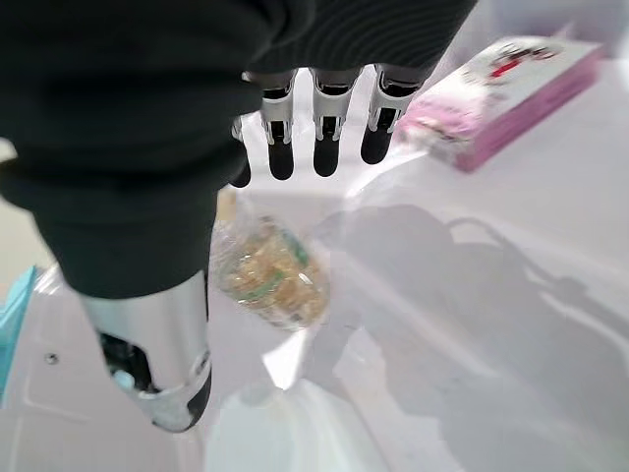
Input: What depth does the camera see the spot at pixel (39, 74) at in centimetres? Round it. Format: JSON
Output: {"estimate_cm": 4}
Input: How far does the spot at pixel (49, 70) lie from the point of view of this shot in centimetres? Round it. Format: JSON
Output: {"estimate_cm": 4}
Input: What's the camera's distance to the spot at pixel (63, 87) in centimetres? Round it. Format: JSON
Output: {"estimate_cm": 4}
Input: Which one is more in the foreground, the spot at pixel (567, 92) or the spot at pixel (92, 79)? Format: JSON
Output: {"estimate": "spot at pixel (92, 79)"}
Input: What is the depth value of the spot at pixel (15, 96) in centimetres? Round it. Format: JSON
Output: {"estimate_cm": 4}
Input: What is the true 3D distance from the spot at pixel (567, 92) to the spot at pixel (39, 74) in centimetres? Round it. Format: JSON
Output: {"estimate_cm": 23}
